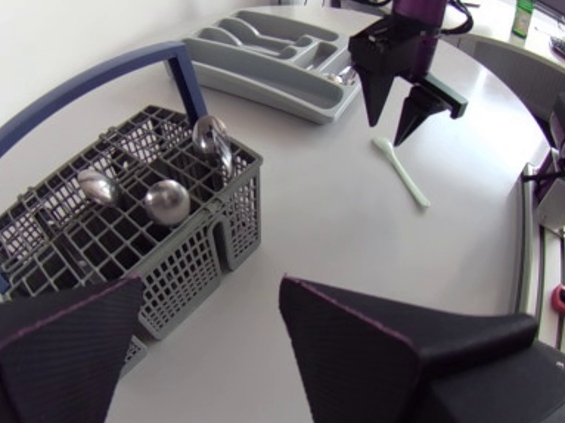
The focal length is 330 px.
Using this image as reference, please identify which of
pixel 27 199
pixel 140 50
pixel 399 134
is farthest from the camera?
pixel 399 134

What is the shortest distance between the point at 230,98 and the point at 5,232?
0.406 meters

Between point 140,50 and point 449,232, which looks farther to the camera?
point 449,232

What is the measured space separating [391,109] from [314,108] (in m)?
0.156

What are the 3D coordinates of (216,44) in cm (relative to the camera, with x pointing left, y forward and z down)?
(11.0, 54.9, -30.5)

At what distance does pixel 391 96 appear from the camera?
0.544 meters

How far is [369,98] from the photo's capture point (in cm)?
37.4

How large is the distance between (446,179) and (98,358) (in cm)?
45.6

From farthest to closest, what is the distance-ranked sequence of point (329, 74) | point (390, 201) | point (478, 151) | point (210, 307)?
point (329, 74) → point (478, 151) → point (390, 201) → point (210, 307)

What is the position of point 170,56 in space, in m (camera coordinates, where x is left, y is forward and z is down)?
(0.076, 0.210, -0.111)

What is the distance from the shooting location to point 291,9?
84.2 cm

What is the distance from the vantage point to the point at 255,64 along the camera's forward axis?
53.8 cm

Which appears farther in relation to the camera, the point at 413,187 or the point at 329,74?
the point at 329,74

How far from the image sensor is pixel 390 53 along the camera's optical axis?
10.88 inches

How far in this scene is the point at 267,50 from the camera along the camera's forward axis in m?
0.638

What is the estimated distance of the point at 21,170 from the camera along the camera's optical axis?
422 millimetres

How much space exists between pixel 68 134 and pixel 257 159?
413mm

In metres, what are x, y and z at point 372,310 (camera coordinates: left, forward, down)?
(-0.020, 0.067, 0.021)

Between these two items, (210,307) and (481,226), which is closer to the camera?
(210,307)

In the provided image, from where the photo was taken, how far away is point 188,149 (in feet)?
0.869

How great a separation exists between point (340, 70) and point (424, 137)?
0.686ft

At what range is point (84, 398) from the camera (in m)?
0.059

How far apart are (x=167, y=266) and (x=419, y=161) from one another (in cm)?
36.9
